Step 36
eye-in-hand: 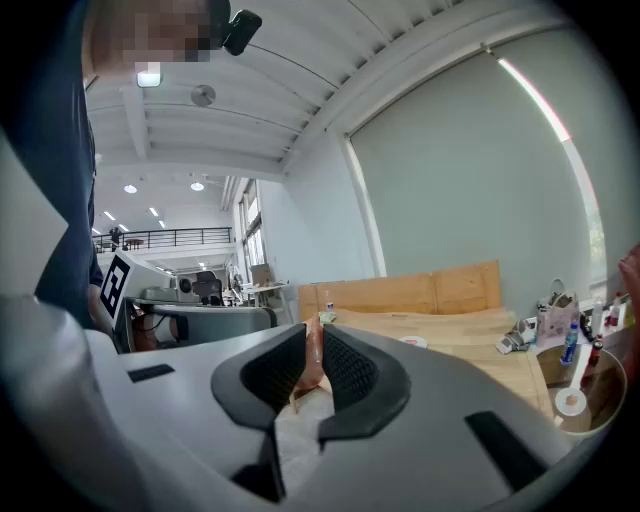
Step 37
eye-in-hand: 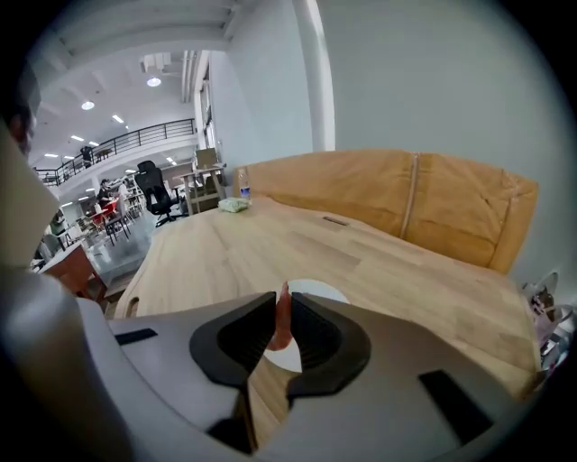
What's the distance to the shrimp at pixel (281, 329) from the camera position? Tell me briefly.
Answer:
0.10 meters, roughly.
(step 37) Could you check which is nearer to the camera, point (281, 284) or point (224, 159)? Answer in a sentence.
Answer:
It looks like point (281, 284) is nearer.
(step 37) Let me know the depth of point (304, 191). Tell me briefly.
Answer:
Looks like 0.72 meters.
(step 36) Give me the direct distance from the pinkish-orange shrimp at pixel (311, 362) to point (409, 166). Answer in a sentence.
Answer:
I get 1.52 meters.
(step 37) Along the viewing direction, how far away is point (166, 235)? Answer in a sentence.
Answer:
It's about 0.54 meters away.
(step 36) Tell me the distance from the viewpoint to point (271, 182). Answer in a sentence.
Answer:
Its depth is about 2.73 meters.
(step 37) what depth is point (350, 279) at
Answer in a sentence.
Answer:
That's 0.26 meters.
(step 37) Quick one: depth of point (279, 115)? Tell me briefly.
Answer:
Roughly 0.73 meters.
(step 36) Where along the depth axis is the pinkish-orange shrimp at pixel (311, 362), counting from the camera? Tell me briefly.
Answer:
Roughly 0.10 meters from the viewpoint.
